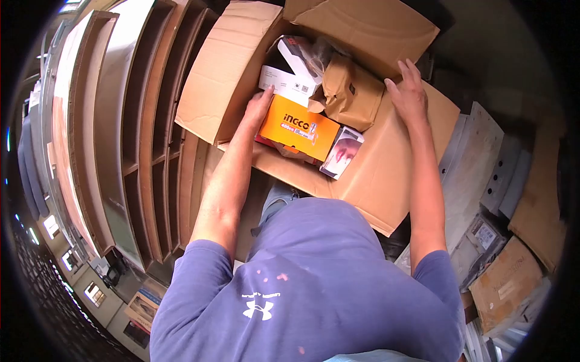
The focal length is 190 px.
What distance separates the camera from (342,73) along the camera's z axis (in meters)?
0.473

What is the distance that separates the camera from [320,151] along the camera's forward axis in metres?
0.546

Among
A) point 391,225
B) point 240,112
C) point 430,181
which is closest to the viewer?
point 430,181

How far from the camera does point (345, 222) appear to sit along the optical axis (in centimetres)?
32.2

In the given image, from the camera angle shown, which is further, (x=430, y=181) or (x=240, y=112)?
(x=240, y=112)

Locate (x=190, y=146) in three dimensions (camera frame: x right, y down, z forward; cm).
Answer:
(-42.5, -14.3, 70.8)

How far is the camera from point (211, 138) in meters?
0.474

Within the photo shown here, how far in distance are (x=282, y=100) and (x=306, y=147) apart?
0.152 metres

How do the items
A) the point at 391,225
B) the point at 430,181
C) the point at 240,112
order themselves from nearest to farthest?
the point at 430,181 < the point at 391,225 < the point at 240,112

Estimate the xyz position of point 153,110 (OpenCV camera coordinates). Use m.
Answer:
(-0.436, -0.221, 0.445)

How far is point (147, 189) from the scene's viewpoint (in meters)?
0.560

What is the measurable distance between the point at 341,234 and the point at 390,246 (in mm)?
950

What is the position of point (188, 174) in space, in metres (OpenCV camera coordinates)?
(-0.461, -0.027, 0.759)

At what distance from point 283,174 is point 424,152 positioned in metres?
0.363

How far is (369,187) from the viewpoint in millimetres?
456

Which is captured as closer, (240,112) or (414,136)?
(414,136)

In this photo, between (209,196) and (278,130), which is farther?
(278,130)

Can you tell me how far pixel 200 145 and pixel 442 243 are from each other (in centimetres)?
88.3

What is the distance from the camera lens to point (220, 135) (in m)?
0.485

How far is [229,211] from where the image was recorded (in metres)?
0.327

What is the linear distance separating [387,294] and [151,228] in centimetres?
89.5

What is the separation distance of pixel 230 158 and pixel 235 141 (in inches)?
2.00

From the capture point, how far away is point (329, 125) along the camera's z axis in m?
0.527
